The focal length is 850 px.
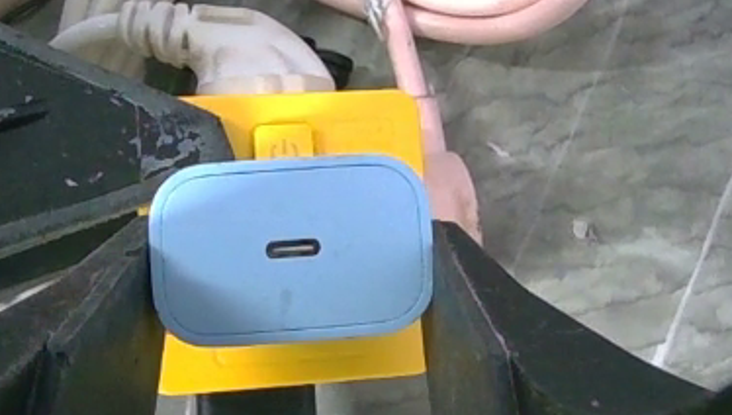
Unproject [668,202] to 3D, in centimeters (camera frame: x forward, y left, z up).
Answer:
(20.9, -7.3, 0.2)

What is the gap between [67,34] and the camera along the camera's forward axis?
0.213 meters

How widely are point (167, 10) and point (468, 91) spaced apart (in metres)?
0.081

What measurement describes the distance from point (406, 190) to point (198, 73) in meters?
0.092

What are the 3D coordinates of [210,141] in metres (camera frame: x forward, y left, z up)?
(0.165, 0.031, 0.013)

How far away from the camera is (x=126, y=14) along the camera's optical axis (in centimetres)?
20.3

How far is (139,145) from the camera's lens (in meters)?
0.160

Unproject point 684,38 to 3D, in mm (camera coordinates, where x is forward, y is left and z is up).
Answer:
(206, -77, 41)

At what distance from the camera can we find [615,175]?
0.213 metres

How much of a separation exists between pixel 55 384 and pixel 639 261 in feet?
0.528

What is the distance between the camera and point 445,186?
0.194 meters

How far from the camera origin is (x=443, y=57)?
22.8 centimetres

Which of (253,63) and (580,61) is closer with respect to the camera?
(253,63)

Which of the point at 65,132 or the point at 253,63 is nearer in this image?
the point at 65,132

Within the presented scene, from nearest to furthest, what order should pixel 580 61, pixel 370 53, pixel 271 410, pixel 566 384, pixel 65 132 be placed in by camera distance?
1. pixel 566 384
2. pixel 65 132
3. pixel 271 410
4. pixel 580 61
5. pixel 370 53

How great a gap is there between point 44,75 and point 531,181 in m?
0.123

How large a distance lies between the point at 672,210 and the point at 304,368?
0.326ft

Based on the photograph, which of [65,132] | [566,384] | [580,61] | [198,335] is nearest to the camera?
[566,384]

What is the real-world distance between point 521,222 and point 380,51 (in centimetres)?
6.0

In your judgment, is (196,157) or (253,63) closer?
(196,157)

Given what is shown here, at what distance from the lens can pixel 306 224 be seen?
0.128m

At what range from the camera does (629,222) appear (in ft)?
0.699

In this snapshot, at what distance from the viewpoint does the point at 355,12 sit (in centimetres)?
23.2
